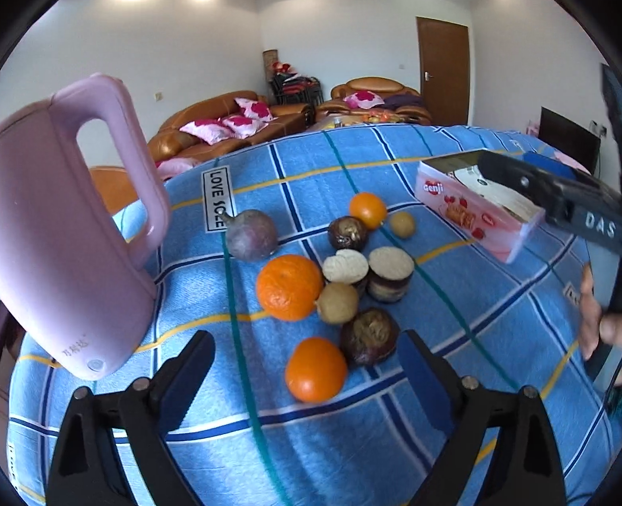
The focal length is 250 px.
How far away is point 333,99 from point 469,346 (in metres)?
3.74

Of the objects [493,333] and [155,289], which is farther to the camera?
[155,289]

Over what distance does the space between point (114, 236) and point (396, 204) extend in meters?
0.28

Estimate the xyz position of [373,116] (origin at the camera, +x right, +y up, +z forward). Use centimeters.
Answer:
(54.4, 118.1, 181.0)

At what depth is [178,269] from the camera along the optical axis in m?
0.21

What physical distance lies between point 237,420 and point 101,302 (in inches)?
5.15

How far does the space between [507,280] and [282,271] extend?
19.6 centimetres

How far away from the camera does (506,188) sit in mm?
291

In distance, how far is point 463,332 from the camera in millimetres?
142

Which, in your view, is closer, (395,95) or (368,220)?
(368,220)

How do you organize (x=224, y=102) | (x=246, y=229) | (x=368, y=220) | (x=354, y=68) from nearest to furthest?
(x=246, y=229) < (x=368, y=220) < (x=224, y=102) < (x=354, y=68)

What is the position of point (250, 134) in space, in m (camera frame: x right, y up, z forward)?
(-0.566, 1.144, 2.084)

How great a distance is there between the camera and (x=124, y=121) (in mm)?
114

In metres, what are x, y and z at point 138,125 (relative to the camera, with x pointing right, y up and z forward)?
(-0.127, 0.098, 0.128)

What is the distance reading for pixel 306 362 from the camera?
0.12 m

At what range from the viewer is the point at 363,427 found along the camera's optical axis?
0.351 ft

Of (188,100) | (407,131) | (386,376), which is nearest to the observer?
(386,376)

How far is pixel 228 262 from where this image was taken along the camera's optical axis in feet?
0.71

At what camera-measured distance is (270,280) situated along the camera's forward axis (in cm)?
15.6

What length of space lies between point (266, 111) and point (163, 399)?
10.392ft

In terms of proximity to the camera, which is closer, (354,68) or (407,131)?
(407,131)

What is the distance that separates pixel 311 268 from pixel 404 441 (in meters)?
0.12

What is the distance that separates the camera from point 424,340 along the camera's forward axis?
14.3 cm
